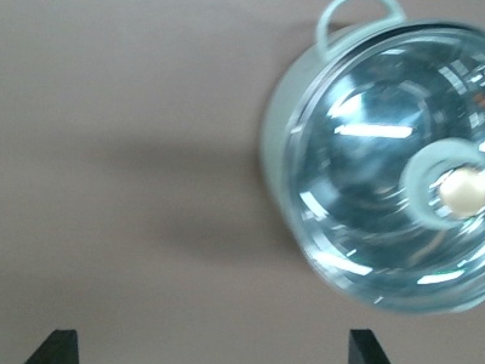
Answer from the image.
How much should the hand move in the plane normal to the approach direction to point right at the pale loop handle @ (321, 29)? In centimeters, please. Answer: right 7.2, up 14.9
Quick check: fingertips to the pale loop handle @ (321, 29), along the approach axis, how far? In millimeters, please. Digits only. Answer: 222
